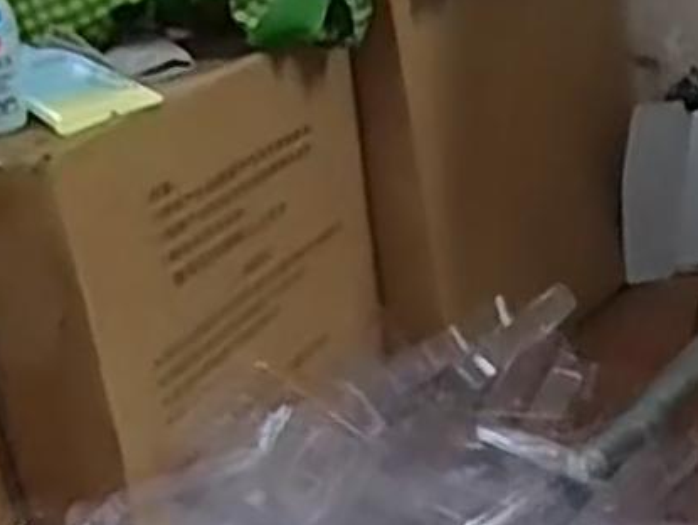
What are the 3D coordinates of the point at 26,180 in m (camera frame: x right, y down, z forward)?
(-0.141, -0.035, 0.577)

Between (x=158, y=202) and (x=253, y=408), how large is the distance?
0.143 meters

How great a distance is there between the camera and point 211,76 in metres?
0.678

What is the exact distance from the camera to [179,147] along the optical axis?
649 millimetres

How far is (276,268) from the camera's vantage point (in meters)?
0.746

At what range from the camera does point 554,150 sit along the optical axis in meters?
0.962

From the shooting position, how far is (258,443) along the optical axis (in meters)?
0.676

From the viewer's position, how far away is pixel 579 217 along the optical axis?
3.316 ft

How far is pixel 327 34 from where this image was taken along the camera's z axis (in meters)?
0.734

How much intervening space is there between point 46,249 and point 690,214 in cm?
62.6

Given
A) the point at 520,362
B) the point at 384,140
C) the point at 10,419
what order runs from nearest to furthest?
1. the point at 10,419
2. the point at 520,362
3. the point at 384,140

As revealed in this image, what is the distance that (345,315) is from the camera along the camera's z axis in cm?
83.1

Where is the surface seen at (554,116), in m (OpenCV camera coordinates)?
(0.152, -0.107, 0.955)

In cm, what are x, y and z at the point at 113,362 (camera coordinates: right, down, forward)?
(-11.1, 4.7, 61.7)

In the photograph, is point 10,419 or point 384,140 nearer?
point 10,419

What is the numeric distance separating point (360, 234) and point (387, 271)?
0.113 feet

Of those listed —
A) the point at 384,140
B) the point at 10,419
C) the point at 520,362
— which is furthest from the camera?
the point at 384,140

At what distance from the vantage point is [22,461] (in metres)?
0.641

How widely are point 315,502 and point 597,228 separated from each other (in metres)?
0.500

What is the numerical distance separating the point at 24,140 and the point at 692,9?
2.049 ft

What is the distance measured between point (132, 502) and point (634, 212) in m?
0.582
